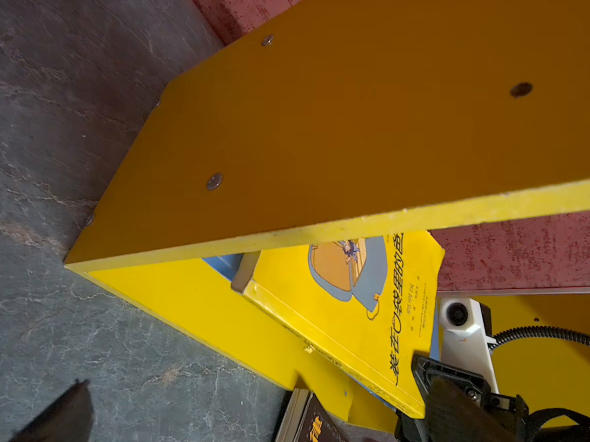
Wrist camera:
Operator: Give me the depth of the spot at pixel (463, 208). Answer in inches. Round it.
Robot: Approximately 4 in.
Operator: The spot at pixel (423, 283) and the spot at pixel (463, 208): distance, in inches? Round it.
Robot: Approximately 9 in.
Operator: camera to the spot at pixel (340, 229) distance pls
Answer in inches. Round it.
Robot: Approximately 5 in.
Operator: Give me the depth of the spot at pixel (65, 304). Answer in inches. Round it.
Robot: Approximately 9 in.
